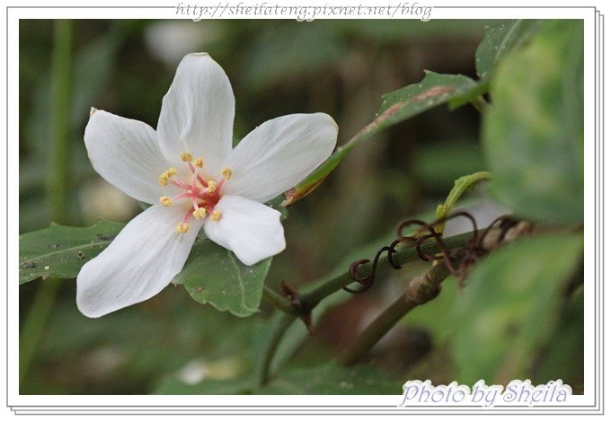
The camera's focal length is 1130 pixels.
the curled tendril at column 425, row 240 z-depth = 20.7 cm
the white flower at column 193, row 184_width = 5.7 cm
